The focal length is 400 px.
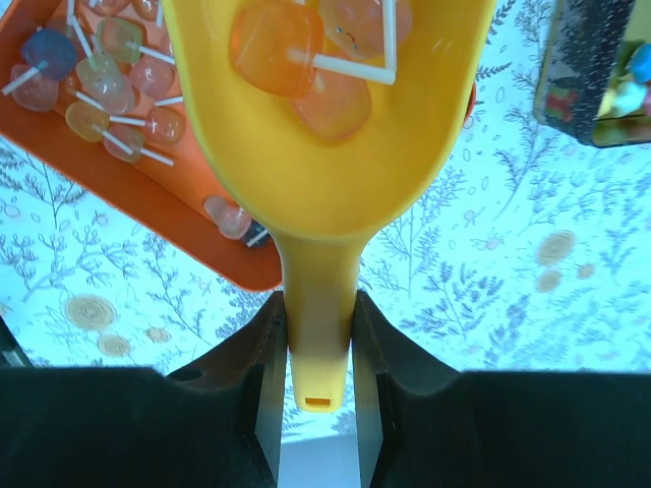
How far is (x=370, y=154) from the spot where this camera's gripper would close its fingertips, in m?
0.064

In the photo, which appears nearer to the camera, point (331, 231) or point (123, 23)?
point (331, 231)

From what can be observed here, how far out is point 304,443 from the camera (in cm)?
47.9

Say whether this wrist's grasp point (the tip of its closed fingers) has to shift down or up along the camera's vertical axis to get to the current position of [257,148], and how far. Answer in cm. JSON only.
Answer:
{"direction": "up", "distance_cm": 4.4}

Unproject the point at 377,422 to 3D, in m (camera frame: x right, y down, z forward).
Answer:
(0.009, 0.030, 0.068)

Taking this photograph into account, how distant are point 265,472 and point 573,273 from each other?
39.7cm

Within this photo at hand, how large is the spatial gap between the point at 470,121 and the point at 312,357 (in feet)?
0.729

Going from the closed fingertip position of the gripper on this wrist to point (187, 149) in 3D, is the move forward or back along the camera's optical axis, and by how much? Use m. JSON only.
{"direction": "forward", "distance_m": 0.105}

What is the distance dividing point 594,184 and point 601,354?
252 millimetres

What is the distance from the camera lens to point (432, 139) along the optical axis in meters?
0.091

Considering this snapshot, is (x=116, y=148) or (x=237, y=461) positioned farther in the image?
(x=116, y=148)

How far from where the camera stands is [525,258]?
363 mm

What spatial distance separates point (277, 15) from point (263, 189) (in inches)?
1.53

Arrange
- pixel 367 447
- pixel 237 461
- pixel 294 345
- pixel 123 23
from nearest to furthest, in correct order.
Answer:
pixel 237 461 < pixel 367 447 < pixel 294 345 < pixel 123 23

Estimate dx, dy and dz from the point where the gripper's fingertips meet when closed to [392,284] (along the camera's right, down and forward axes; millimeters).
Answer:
(60, 12, 205)

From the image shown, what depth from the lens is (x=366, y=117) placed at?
0.105 m

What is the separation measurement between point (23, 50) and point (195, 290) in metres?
0.189

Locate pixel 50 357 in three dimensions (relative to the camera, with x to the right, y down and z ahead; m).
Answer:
(-0.236, 0.093, 0.338)

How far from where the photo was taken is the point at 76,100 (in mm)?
226

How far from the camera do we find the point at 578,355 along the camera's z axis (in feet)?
1.522

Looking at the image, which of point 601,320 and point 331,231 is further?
point 601,320

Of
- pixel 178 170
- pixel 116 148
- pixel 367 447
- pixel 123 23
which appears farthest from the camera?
pixel 178 170

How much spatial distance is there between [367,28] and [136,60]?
0.179 m

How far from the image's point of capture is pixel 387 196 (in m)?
0.098

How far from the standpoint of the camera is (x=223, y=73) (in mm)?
89

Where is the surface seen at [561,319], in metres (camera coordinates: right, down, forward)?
(0.252, 0.076, 0.423)

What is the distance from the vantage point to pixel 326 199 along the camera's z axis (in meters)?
0.102
